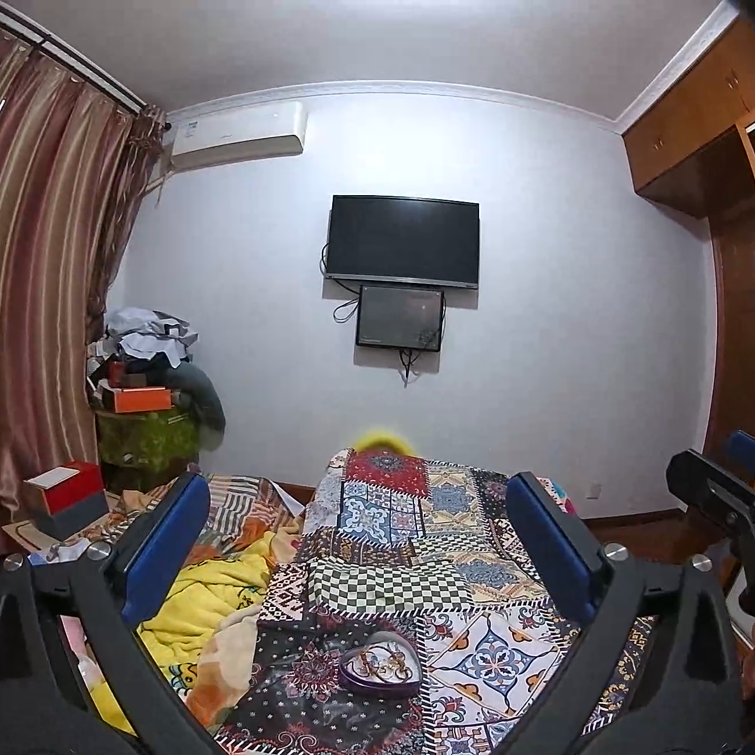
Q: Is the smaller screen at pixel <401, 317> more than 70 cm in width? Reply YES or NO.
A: NO.
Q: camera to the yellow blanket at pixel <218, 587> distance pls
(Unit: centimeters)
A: 51.5 cm.
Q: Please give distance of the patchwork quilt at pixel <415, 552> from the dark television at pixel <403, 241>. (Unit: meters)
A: 1.368 m.
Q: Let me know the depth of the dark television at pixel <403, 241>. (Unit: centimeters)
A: 161.0 cm.
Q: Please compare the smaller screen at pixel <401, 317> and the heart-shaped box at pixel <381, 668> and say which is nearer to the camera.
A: The heart-shaped box.
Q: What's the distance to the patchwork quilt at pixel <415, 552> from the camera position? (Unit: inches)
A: 27.4 in.
